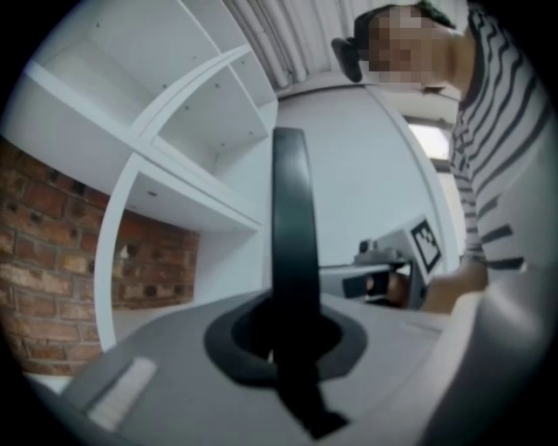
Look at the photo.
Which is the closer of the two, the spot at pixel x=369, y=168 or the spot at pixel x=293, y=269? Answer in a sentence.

The nearer one is the spot at pixel x=293, y=269.

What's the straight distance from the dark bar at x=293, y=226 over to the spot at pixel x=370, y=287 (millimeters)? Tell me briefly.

About 106 millimetres, straight-line.

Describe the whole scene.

A wide fisheye view shows a dark upright bar in the foreground, rising from a grey surface. White shelving and a brick wall are on the left, and a person in a striped top leans in on the right. A black-and-white square marker is visible near the person's arm.

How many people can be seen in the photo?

One person.

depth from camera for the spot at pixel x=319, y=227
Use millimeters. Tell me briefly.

Looks like 590 millimetres.

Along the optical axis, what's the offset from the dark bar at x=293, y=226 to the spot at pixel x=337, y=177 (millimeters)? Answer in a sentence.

It's 569 millimetres farther away.

